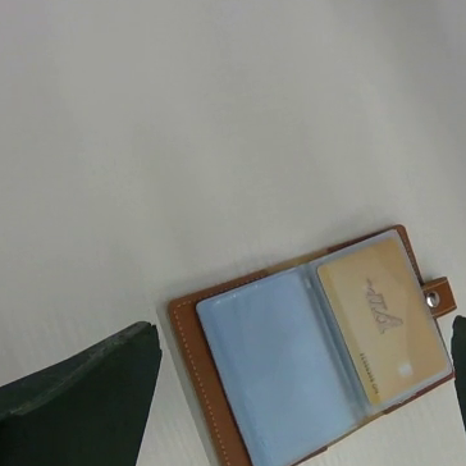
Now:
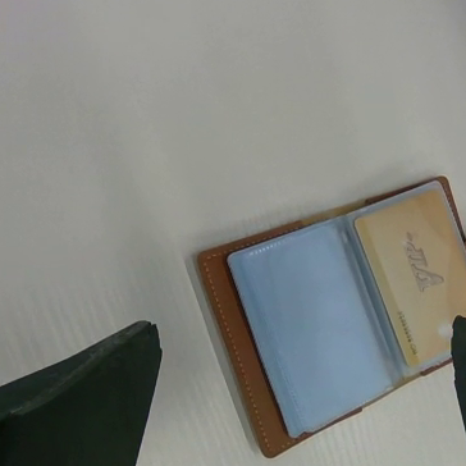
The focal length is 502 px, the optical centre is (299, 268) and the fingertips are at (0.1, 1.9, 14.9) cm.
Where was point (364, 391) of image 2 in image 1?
[329, 430]
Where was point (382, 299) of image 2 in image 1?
[345, 342]
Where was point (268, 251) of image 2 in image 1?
[235, 299]
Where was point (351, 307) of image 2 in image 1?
[315, 350]
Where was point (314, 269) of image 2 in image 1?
[279, 315]
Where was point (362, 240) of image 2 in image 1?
[325, 286]
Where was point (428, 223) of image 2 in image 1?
[386, 269]
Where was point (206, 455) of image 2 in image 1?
out of view
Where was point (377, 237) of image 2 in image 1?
[338, 283]
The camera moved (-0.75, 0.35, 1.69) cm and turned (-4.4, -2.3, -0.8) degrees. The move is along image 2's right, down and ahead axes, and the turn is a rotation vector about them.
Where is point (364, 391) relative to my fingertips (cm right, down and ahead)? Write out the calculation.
In image 1: (329, 430)
Lens distortion: small
Corrected for the turn = (329, 430) rotated by (4.4, 2.3, 0.8) degrees = (346, 389)
Disparity in x = 346 - 364 = -18 px
Pixels from centre = 346 - 299 = 47 px
Depth = (focal length × move right - pixels from centre × move ahead) / disparity = (502 × (-0.75) - 47 × 1.69) / (-18) = (-376.5 - 79.43) / (-18) = -455.93 / (-18) = 25.3 cm
Right of the camera = (x - centre x) × depth / focal length = (364 - 299) × 25.3 / 502 = 3.3 cm
Down from the camera = (y - centre y) × depth / focal length = (391 - 268) × 25.3 / 502 = 6.2 cm
Offset = (right, down, depth) - fingertips = (3.3, 6.2, 25.3) - (0.1, 1.9, 14.9) = (3.2, 4.3, 10.4) cm
Would the fingertips close on that exact spot? no
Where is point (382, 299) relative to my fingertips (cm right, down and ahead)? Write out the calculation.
In image 1: (345, 342)
Lens distortion: small
Corrected for the turn = (345, 342) rotated by (4.4, 2.3, 0.8) degrees = (364, 304)
Disparity in x = 364 - 382 = -18 px
Pixels from centre = 364 - 299 = 65 px
Depth = (focal length × move right - pixels from centre × move ahead) / disparity = (502 × (-0.75) - 65 × 1.69) / (-18) = (-376.5 - 109.85) / (-18) = -486.35 / (-18) = 27.0 cm
Right of the camera = (x - centre x) × depth / focal length = (382 - 299) × 27.0 / 502 = 4.5 cm
Down from the camera = (y - centre y) × depth / focal length = (299 - 268) × 27.0 / 502 = 1.7 cm
Offset = (right, down, depth) - fingertips = (4.5, 1.7, 27.0) - (0.1, 1.9, 14.9) = (4.4, -0.2, 12.1) cm
Would the fingertips close on that exact spot? no
